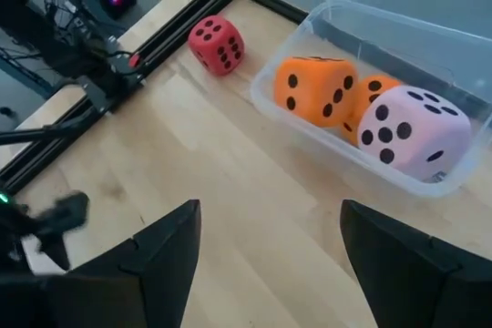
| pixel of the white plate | no white plate in view |
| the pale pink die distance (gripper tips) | 240 mm |
